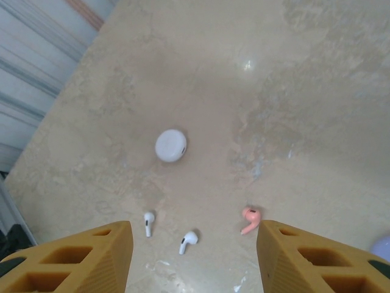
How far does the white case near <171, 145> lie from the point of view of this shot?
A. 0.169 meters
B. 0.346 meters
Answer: B
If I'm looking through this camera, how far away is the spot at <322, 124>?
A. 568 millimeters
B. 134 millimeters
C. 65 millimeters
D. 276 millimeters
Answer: D
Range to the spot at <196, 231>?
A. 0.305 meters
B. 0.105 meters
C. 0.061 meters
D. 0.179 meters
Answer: A
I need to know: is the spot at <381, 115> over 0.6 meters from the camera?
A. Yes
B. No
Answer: B
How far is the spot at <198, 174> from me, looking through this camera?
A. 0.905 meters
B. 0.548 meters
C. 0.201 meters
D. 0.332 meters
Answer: D
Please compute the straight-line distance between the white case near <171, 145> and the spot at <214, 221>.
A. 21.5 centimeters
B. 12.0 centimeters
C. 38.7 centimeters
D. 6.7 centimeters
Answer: B
